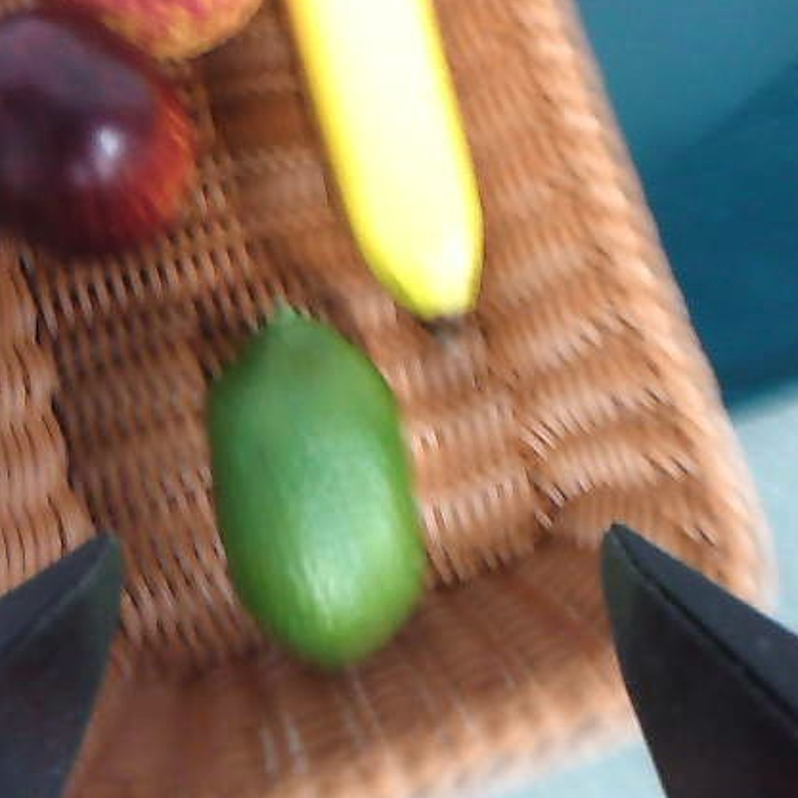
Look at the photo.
**For moving the avocado to the wicker basket seen at [563, 364], state the direction in the image: up or down.**
up

**Direction check: does moving the wicker basket seen at [563, 364] to the dark red-purple fruit seen at [69, 127] mean going left or right in the image?**
left

**Tell me whether the wicker basket seen at [563, 364] is left or right of the banana in the image.**
right

**To bring the banana over to the avocado, does the robot need to move it down or up in the image?**
down

**Determine whether the gripper fingers lie to the left or right of the avocado in image coordinates.**
right

